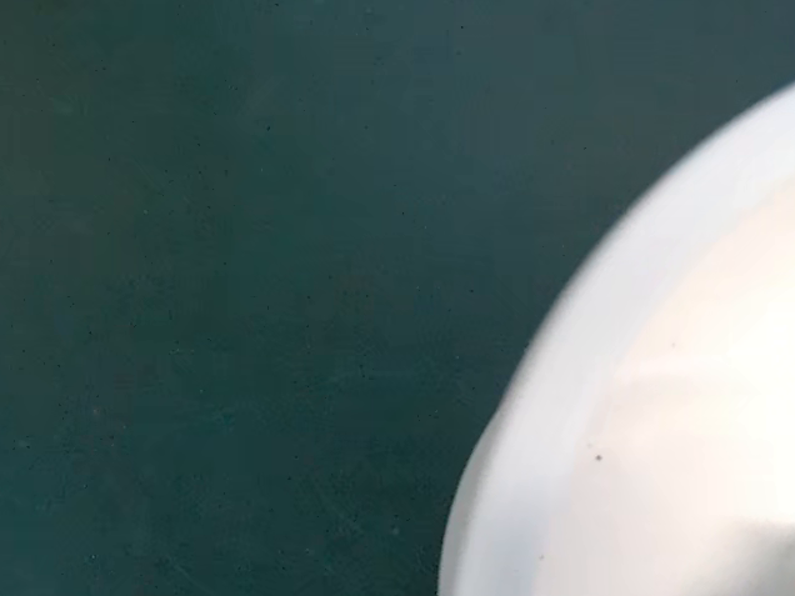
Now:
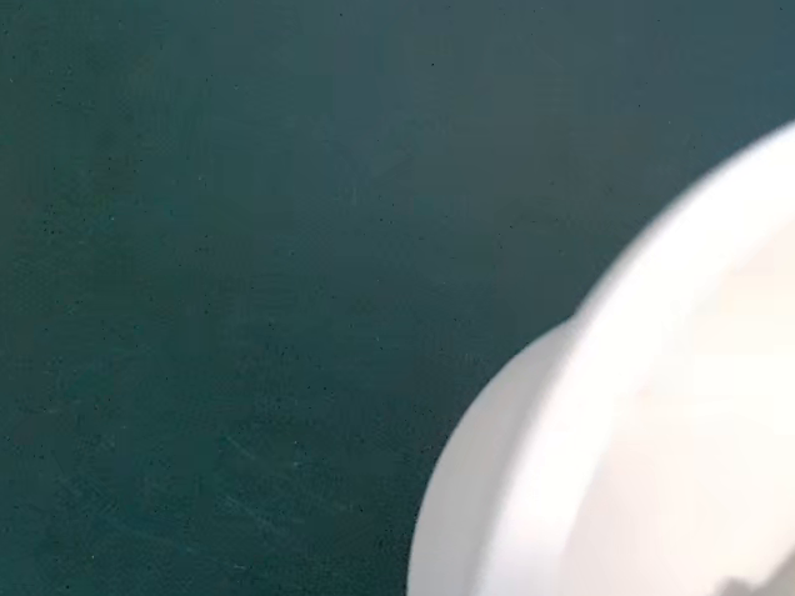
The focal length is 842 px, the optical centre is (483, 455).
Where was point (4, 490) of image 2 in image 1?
[97, 552]
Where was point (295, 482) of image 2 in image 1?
[395, 552]
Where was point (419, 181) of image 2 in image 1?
[536, 223]
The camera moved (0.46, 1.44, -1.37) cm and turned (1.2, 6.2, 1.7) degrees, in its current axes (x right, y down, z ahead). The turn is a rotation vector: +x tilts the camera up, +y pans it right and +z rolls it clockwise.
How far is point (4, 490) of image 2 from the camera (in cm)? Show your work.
Match in image 1: (97, 552)
Lens distortion: small
Without the rotation = (97, 552) rotated by (-1.2, -6.2, -1.7) degrees = (-17, 590)
Disparity in y = 590 - 490 = 100 px
Pixels from centre = 590 - 455 = 135 px
Depth = (focal length · move down - pixels from centre · move ahead) / disparity = (842 · 1.44 - 135 · (-1.37)) / 100 = (1212.48 - (-184.95)) / 100 = 1397.43 / 100 = 14.0 cm
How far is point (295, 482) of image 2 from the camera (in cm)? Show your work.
Match in image 1: (395, 552)
Lens distortion: small
Without the rotation = (395, 552) rotated by (-1.2, -6.2, -1.7) degrees = (304, 576)
Disparity in y = 576 - 482 = 94 px
Pixels from centre = 576 - 455 = 121 px
Depth = (focal length · move down - pixels from centre · move ahead) / disparity = (842 · 1.44 - 121 · (-1.37)) / 94 = (1212.48 - (-165.77)) / 94 = 1378.25 / 94 = 14.7 cm
